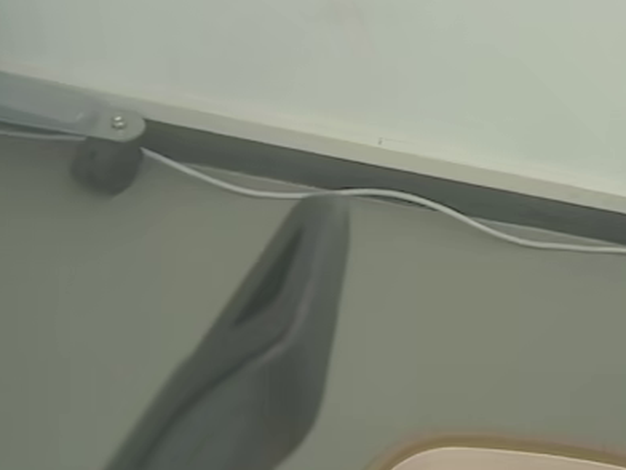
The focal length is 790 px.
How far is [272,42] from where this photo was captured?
761 millimetres

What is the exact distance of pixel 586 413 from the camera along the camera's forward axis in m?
0.659

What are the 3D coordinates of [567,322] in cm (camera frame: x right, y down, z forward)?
(23.4, 8.5, 72.5)

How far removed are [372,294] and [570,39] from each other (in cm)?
29.7

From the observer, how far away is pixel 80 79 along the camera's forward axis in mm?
837

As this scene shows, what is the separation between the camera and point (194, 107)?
837 millimetres

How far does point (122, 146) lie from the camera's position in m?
0.813

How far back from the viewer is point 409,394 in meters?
0.674

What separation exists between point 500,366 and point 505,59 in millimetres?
280

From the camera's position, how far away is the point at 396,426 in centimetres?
65.3

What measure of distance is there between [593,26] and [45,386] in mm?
532

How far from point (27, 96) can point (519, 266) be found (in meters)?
0.496

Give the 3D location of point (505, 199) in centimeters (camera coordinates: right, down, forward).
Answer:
(19.9, -3.4, 81.9)

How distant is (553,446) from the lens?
48.1 cm

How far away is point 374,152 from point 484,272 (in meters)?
0.170

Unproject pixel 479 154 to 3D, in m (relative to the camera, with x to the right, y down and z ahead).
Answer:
(0.169, -0.081, 0.807)

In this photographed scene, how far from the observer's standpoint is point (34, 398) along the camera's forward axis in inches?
26.48

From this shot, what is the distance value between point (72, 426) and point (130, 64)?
1.121 ft
